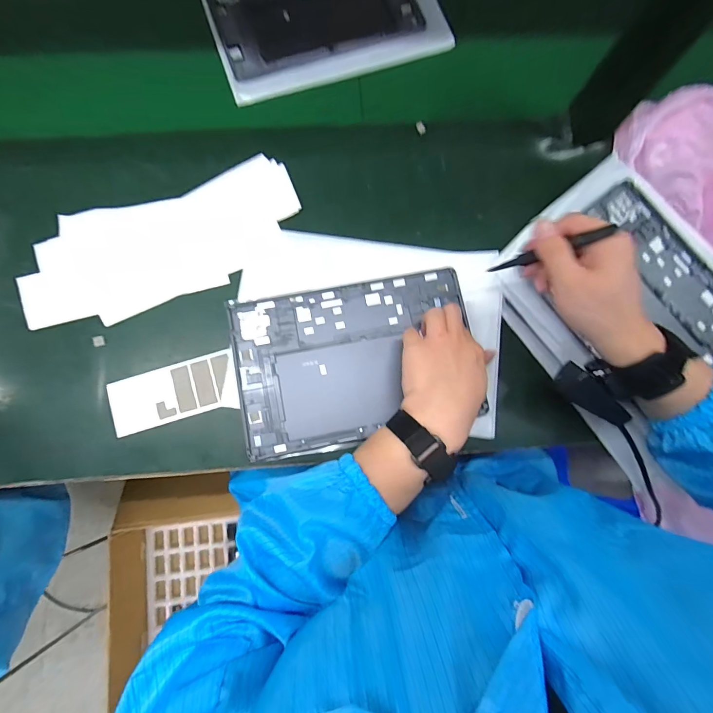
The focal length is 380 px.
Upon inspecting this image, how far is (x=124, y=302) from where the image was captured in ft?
1.374

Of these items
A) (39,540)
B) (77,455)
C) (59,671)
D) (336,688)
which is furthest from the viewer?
(59,671)

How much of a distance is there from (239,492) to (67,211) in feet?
1.353

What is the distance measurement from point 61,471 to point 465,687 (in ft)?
1.343

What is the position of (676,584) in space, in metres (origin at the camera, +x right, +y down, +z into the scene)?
(0.173, 0.123, 0.205)

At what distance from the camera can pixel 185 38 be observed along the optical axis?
57.2 centimetres

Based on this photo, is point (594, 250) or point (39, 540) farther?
point (39, 540)

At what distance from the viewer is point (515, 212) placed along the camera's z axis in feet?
1.441

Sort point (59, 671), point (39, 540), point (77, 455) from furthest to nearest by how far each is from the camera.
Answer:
point (59, 671) → point (39, 540) → point (77, 455)

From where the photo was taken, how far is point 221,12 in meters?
0.493

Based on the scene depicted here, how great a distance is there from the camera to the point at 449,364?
0.330m

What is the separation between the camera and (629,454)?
1.259 ft

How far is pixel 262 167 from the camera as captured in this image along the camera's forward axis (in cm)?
44.6

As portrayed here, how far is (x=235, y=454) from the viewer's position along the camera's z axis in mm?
393

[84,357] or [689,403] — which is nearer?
[689,403]

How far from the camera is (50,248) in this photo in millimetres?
420

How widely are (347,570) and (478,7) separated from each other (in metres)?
1.197

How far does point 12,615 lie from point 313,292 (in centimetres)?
69.5

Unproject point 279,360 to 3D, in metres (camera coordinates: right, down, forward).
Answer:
(-0.083, 0.004, 0.409)

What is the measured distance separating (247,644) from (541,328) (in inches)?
15.26

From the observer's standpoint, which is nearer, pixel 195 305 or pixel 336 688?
pixel 336 688

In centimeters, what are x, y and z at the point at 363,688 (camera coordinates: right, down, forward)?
(0.3, 16.8, 19.2)

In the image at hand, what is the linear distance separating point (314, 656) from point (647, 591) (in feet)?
0.597
